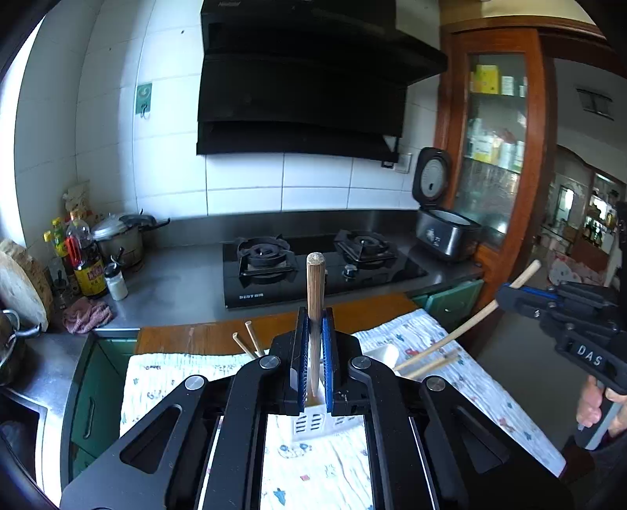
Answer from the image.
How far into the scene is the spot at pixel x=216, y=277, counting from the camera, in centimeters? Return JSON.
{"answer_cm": 75.2}

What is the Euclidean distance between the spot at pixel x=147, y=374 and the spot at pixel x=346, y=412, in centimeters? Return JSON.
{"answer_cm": 51.7}

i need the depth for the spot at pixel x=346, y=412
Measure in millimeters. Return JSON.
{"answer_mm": 66}

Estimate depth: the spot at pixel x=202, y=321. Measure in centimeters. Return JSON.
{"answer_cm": 56.4}

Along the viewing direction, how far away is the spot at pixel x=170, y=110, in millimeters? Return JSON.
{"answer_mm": 696}

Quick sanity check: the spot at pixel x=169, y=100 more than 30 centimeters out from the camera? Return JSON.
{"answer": true}

